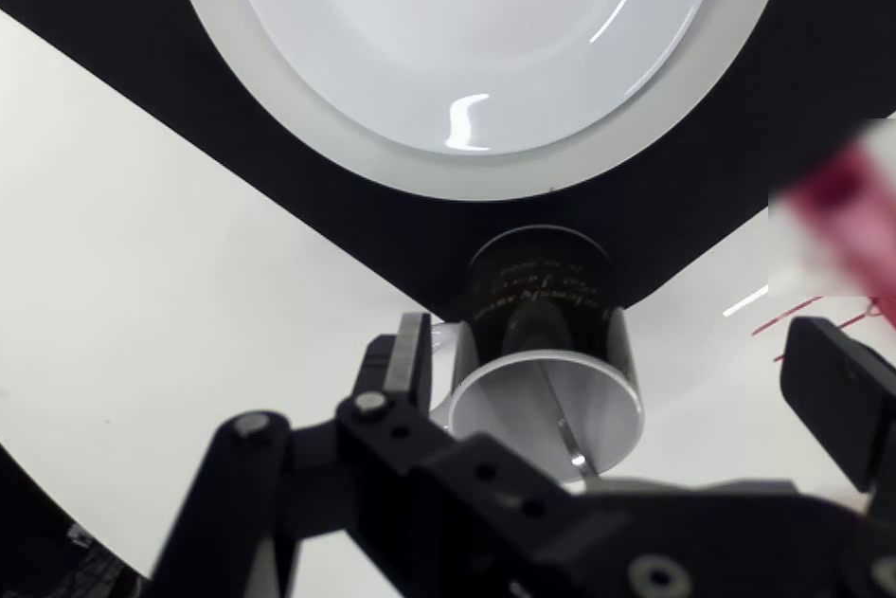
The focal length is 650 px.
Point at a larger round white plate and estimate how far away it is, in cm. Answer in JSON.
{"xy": [476, 27], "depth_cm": 28.6}
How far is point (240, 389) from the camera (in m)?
0.434
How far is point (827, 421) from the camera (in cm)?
14.3
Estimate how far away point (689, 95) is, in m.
0.293
